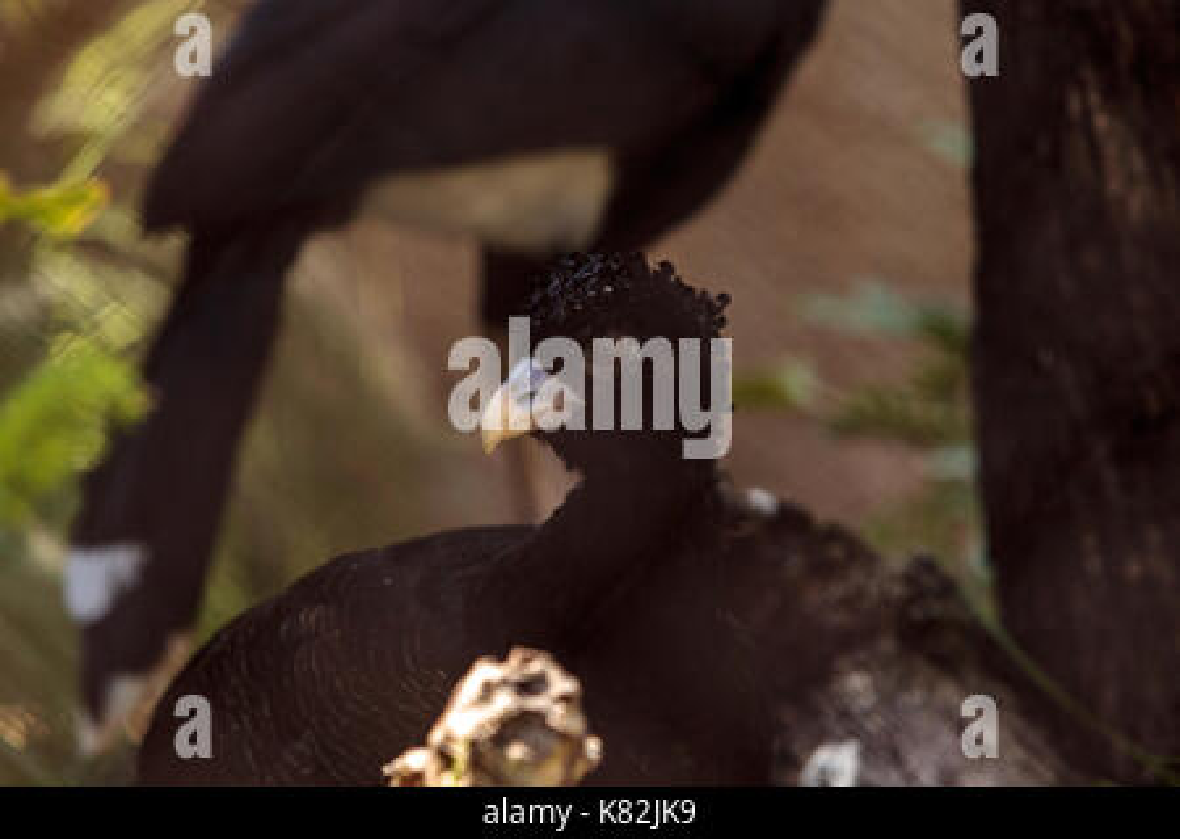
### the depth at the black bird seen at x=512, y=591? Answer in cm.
About 115.2 centimetres.

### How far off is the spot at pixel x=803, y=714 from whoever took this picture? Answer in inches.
Maybe 61.0 inches.

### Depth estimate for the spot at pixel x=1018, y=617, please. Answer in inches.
It's about 64.2 inches away.

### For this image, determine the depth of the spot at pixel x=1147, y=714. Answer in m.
Around 1.540 metres.

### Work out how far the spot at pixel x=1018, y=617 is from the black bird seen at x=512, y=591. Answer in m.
That's roughly 0.578 metres.

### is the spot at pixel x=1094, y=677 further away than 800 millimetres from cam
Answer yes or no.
Yes

